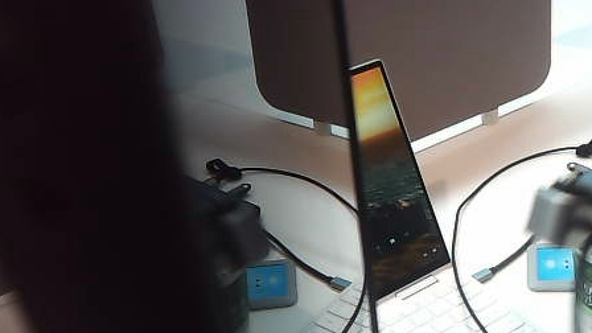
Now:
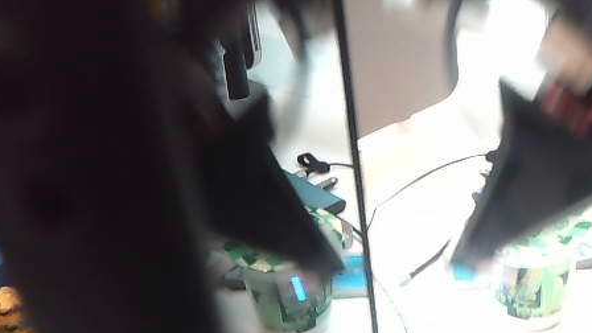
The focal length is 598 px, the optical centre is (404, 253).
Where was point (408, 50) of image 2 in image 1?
[501, 38]
